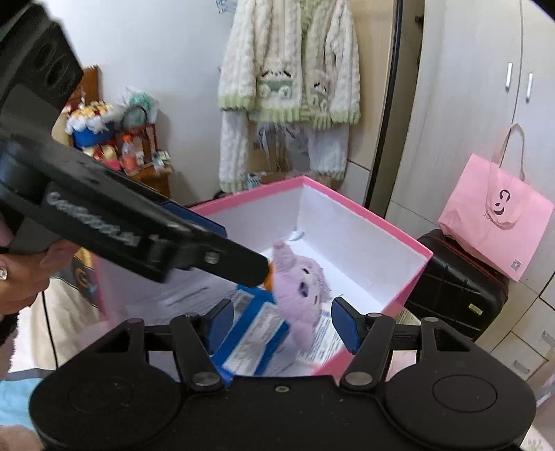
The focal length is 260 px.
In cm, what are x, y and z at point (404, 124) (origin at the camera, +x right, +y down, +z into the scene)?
(52.4, -51.3, 91.8)

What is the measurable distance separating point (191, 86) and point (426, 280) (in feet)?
4.615

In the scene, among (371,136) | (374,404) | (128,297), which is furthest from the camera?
(371,136)

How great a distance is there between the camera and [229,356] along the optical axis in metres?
0.233

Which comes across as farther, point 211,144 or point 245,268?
point 211,144

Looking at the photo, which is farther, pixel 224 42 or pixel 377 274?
pixel 224 42

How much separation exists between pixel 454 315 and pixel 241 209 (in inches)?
27.29

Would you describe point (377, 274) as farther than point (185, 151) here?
No

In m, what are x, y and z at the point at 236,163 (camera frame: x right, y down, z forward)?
(-0.172, -0.316, 0.954)

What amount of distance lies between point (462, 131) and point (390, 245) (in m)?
0.670

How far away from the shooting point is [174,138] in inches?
49.98

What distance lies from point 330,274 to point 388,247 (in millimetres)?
101

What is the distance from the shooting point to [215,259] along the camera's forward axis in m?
0.116

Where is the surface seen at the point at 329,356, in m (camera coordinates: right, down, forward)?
(0.048, 0.111, 0.239)

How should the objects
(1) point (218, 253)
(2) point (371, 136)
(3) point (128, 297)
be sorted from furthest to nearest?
(2) point (371, 136) > (3) point (128, 297) > (1) point (218, 253)

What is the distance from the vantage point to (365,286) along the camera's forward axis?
33.3 cm

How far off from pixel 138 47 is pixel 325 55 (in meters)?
0.917

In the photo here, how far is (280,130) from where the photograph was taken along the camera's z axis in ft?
4.522

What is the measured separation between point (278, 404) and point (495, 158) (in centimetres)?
88.4

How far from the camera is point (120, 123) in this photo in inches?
37.80

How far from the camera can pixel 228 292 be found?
0.318 metres

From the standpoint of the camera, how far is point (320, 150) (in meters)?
1.113

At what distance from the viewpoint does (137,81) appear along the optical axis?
37.91 inches
